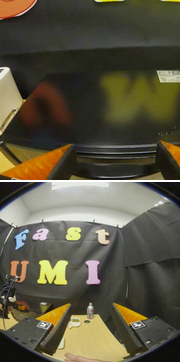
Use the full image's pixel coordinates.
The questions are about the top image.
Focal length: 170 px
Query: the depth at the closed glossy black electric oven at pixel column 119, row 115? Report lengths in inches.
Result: About 7.6 inches.
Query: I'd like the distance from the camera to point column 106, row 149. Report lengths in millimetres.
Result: About 154 millimetres.
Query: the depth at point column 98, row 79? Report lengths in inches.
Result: About 11.0 inches.
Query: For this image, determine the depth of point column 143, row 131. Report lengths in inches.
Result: About 6.5 inches.
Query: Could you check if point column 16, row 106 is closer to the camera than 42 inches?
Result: Yes.
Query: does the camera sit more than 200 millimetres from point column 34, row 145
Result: No.
